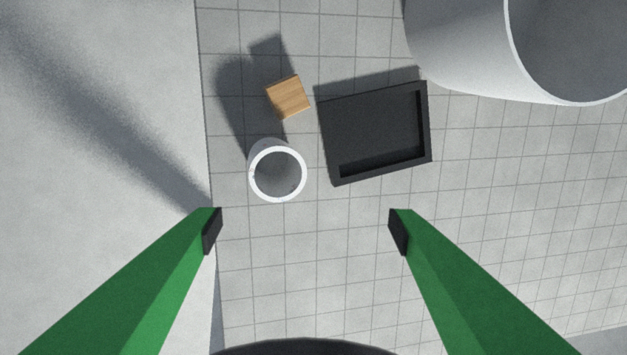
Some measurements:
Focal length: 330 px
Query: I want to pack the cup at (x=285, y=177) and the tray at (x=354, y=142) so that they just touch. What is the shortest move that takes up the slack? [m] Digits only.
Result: 0.032
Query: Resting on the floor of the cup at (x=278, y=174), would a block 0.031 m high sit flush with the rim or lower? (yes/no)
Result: Yes.
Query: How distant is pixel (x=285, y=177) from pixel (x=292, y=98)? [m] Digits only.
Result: 0.071
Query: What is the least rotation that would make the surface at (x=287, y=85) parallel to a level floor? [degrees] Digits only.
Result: 0
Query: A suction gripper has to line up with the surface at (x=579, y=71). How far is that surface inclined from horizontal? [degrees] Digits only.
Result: 89
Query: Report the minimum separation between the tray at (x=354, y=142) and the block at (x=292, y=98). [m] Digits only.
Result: 0.012
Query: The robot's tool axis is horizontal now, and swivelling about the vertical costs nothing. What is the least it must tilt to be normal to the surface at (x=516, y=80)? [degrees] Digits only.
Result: 0
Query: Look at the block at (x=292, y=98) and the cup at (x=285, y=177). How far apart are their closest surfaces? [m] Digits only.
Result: 0.016
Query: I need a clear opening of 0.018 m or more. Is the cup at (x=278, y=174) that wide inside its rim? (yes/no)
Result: Yes.
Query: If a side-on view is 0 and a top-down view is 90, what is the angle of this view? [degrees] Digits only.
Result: 69
